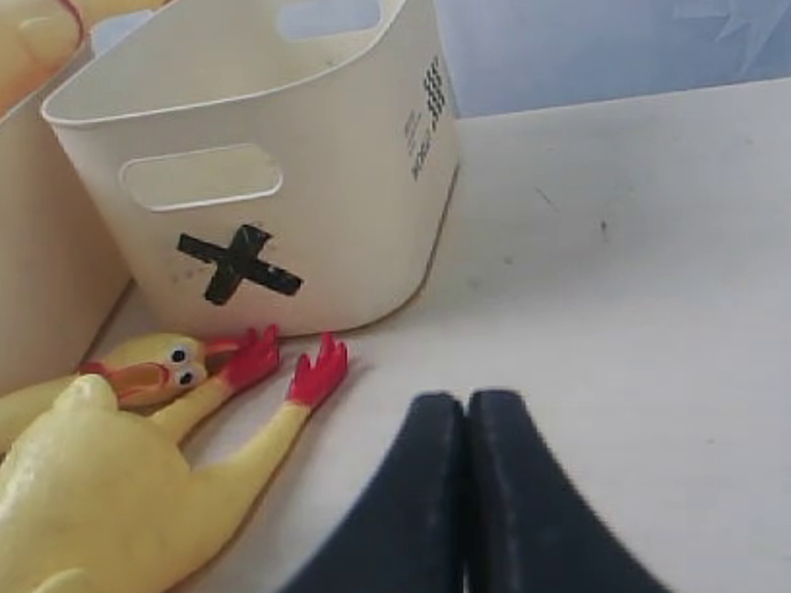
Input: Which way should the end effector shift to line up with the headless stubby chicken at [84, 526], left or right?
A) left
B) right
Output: A
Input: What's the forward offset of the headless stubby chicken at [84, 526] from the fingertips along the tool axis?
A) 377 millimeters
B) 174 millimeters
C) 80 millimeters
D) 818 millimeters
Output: B
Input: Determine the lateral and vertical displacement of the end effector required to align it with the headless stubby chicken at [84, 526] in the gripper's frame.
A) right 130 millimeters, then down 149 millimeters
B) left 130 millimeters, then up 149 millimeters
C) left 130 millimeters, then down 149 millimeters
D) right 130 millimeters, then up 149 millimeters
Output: C
